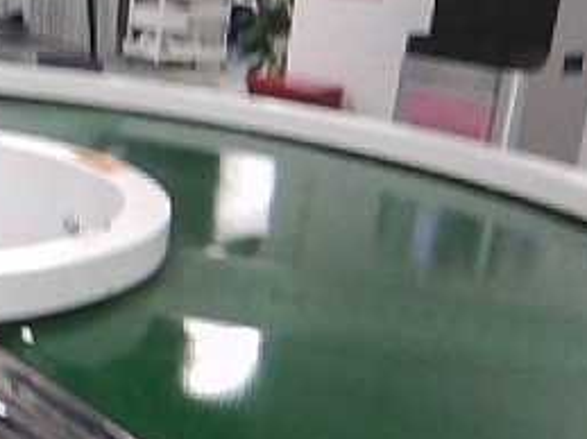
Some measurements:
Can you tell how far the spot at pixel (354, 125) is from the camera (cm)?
148.5 centimeters.
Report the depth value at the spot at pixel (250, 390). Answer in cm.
66.2 centimeters.
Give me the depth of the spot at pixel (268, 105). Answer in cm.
157.2 centimeters.
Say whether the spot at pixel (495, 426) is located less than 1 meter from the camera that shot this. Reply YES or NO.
YES.
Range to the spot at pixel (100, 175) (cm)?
101.5 centimeters.
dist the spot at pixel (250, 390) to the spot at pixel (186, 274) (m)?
0.226 meters.
